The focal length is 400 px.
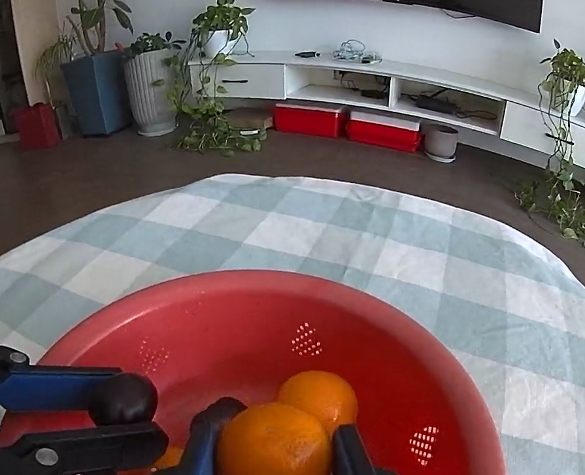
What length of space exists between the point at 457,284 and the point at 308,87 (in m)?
1.926

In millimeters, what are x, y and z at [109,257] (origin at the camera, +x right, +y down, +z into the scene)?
(-153, 11, 313)

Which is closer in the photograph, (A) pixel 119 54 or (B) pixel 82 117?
(A) pixel 119 54

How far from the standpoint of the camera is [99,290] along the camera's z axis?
10.90 inches

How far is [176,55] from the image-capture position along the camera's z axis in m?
1.971

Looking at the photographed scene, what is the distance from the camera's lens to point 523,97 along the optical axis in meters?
1.526

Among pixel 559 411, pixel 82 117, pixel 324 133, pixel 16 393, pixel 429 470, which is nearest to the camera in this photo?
pixel 16 393

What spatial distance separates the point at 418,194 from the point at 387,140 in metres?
0.489

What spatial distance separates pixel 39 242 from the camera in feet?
1.125

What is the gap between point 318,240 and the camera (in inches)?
13.16

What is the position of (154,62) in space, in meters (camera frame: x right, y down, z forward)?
(-0.705, -0.982, 1.932)

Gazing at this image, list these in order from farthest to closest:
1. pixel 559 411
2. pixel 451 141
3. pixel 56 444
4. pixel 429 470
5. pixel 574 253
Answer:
1. pixel 451 141
2. pixel 574 253
3. pixel 559 411
4. pixel 429 470
5. pixel 56 444

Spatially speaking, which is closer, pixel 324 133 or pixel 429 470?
pixel 429 470

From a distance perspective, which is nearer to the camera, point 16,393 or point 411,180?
point 16,393

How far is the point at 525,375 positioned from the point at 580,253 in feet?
4.685

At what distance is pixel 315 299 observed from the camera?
19.4 cm

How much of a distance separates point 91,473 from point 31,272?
10.38 inches

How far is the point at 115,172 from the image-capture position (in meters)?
1.792

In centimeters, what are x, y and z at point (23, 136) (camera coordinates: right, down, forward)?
(-180.3, -81.6, 227.7)

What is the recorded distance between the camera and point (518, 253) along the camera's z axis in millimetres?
331

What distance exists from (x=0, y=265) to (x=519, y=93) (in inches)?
77.79

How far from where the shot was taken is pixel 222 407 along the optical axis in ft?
0.557

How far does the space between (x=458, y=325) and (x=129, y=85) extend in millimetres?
2240
